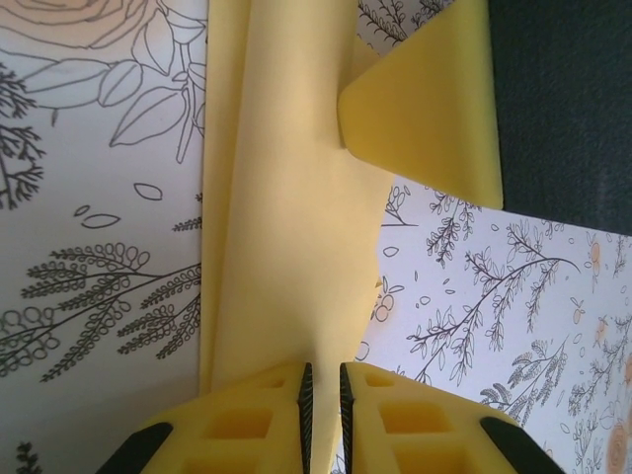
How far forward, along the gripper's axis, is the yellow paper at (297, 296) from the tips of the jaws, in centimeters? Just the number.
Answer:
0.8
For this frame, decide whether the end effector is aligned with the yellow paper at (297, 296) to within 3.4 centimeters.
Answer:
Yes
